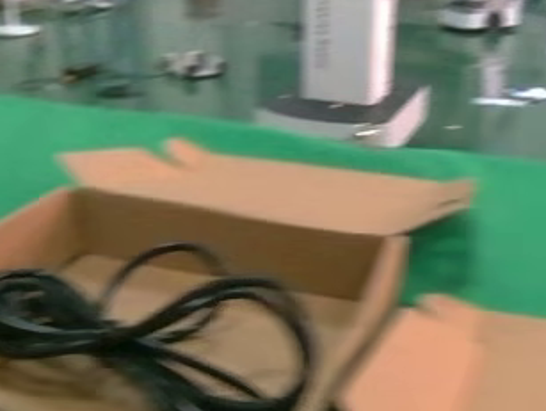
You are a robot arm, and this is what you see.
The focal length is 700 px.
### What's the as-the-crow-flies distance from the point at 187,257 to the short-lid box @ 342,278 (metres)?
0.12 meters.

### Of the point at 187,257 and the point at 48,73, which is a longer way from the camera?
The point at 48,73.

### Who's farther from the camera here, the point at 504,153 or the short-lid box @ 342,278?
The point at 504,153.

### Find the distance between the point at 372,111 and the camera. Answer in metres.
2.53 meters.

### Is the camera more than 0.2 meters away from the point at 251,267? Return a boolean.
True

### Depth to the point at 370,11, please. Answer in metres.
2.42 meters.

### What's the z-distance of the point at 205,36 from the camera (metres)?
5.22 meters.

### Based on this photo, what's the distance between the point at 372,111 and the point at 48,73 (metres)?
2.48 meters.

